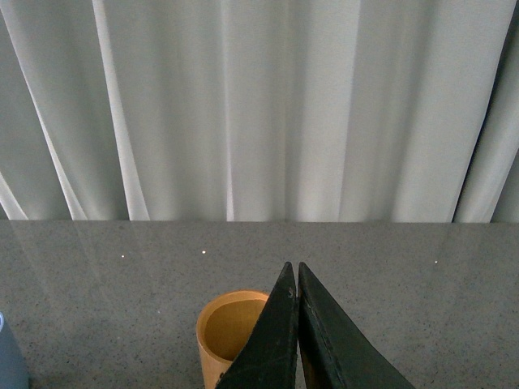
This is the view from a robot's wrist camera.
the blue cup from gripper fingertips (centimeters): 40.2
